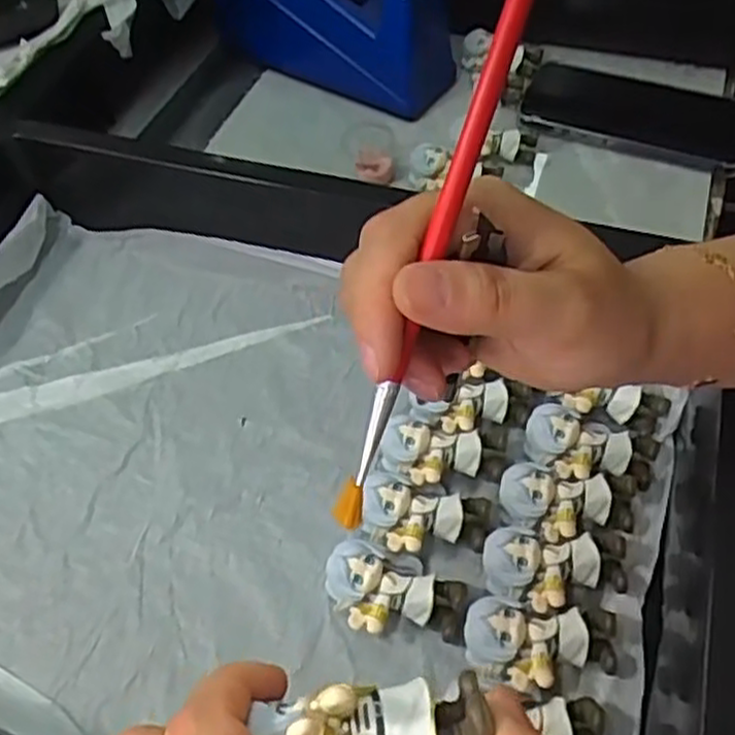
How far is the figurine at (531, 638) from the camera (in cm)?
33.1
